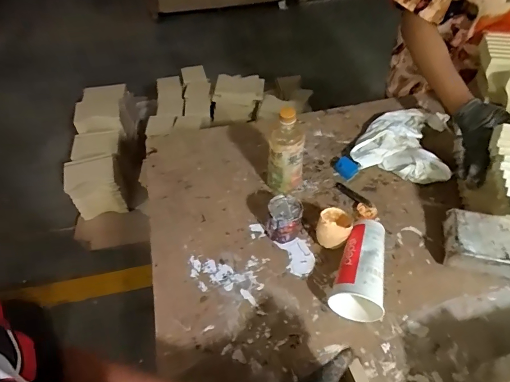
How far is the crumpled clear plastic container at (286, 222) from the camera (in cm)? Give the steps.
Edges: (283, 194), (283, 243)
Actual size ≈ 9.2 cm
Apparent size = 243 - 194 = 49 px
Focal length ≈ 360 px
Depth = focal length · actual size / apparent size = 360 · 9.2 / 49 = 67.6 cm
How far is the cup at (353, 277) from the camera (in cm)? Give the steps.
Edges: (362, 219), (360, 322)
Actual size ≈ 17.7 cm
Apparent size = √((362 - 360)² + (322 - 219)²) = 103 px
Depth = focal length · actual size / apparent size = 360 · 17.7 / 103 = 61.9 cm
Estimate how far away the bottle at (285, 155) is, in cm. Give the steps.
Edges: (288, 106), (284, 193)
Actual size ≈ 16.9 cm
Apparent size = √((288 - 284)² + (193 - 106)²) = 87 px
Depth = focal length · actual size / apparent size = 360 · 16.9 / 87 = 69.9 cm
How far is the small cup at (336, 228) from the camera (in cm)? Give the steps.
Edges: (334, 206), (334, 248)
Actual size ≈ 7.7 cm
Apparent size = 248 - 206 = 42 px
Depth = focal length · actual size / apparent size = 360 · 7.7 / 42 = 66.0 cm
